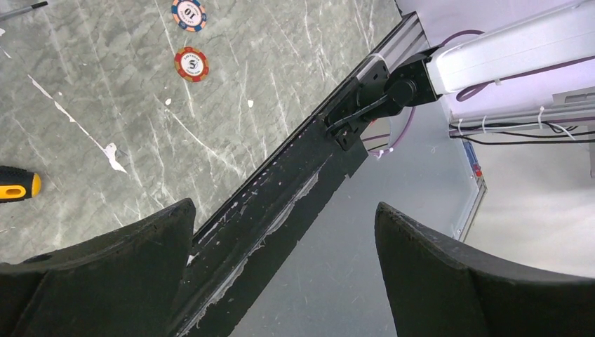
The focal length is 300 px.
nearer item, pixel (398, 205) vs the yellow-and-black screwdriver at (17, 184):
The yellow-and-black screwdriver at (17, 184).
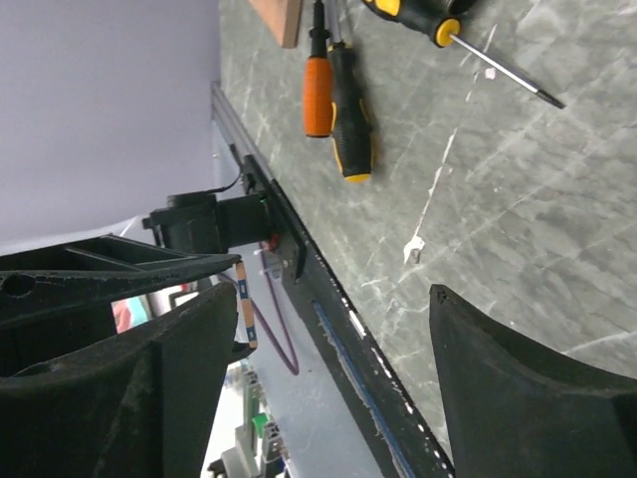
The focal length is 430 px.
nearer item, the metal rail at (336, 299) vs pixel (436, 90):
Pixel (436, 90).
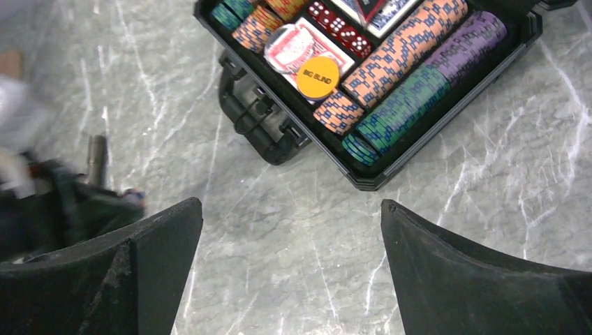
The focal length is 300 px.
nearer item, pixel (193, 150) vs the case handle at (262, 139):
The case handle at (262, 139).
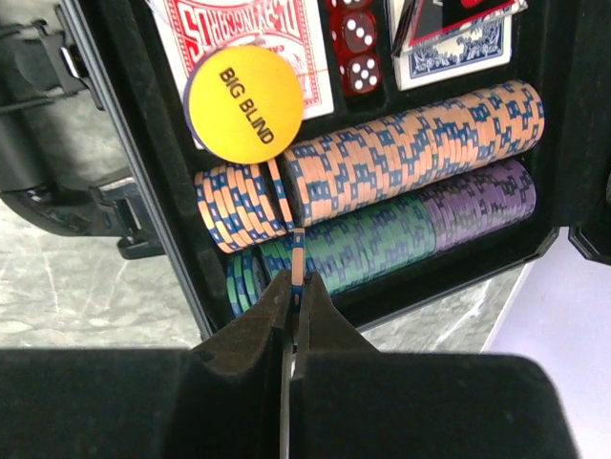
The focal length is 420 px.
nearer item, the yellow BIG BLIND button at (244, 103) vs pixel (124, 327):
The yellow BIG BLIND button at (244, 103).
